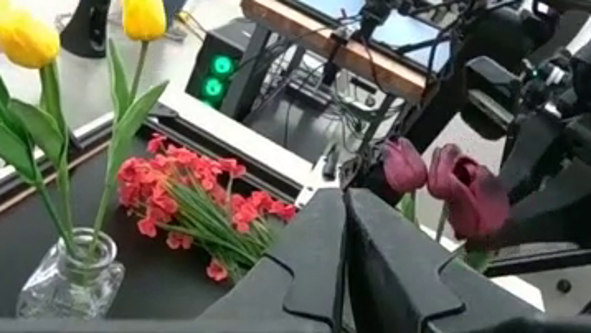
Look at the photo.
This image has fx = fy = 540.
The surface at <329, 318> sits 6.2 cm from the camera.
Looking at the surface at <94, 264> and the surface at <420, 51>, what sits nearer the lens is the surface at <94, 264>.
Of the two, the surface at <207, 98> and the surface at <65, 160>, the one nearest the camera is the surface at <65, 160>.
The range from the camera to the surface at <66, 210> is 40.7 cm.
